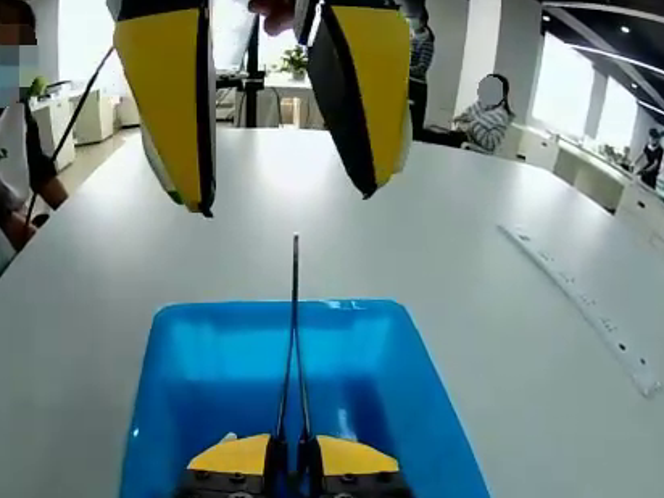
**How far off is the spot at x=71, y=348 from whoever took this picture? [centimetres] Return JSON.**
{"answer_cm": 16.6}

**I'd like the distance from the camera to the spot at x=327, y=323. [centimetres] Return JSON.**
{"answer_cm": 16.6}

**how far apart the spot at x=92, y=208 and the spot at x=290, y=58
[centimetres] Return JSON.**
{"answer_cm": 307.2}

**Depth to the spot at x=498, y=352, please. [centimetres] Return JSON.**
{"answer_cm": 22.2}

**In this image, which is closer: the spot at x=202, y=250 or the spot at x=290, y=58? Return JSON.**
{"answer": "spot at x=202, y=250"}

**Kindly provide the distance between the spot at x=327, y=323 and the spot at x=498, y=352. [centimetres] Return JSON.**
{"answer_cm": 14.3}

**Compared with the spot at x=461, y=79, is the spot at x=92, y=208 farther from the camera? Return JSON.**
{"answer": false}

